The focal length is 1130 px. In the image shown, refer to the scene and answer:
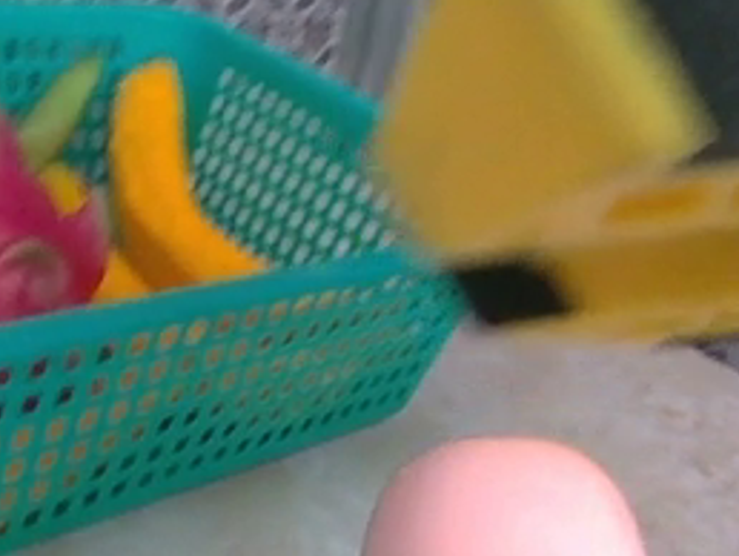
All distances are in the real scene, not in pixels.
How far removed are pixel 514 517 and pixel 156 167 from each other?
0.44 metres

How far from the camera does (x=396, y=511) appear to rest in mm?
73

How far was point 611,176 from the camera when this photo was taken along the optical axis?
101 millimetres

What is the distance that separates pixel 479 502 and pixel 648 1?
50mm

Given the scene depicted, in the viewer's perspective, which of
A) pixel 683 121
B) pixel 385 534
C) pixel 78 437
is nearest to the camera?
pixel 385 534

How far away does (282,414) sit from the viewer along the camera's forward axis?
422 mm

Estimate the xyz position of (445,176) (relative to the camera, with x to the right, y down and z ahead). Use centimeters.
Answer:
(0.8, -1.0, 11.8)

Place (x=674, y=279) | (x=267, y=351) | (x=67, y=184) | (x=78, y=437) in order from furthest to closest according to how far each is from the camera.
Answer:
(x=67, y=184) → (x=267, y=351) → (x=78, y=437) → (x=674, y=279)

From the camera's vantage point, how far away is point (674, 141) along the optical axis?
0.315ft

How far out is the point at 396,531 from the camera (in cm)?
7.2

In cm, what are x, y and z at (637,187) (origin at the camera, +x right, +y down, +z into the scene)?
(2.5, -0.8, 10.4)

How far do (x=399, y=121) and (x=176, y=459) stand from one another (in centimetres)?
29.1

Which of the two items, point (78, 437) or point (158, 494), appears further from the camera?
point (158, 494)

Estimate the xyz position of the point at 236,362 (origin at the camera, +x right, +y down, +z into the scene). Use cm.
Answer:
(-4.3, 2.8, 37.2)

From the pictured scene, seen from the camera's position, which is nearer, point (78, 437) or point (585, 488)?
point (585, 488)

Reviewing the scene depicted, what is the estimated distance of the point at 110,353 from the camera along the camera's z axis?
0.33m

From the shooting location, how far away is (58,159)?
20.20 inches

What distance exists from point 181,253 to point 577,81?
1.195ft

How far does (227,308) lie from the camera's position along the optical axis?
1.122 ft

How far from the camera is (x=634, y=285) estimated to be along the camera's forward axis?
0.517 ft

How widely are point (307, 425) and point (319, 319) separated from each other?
0.07 meters

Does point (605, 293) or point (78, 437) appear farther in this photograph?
point (78, 437)

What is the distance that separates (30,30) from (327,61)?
0.955ft
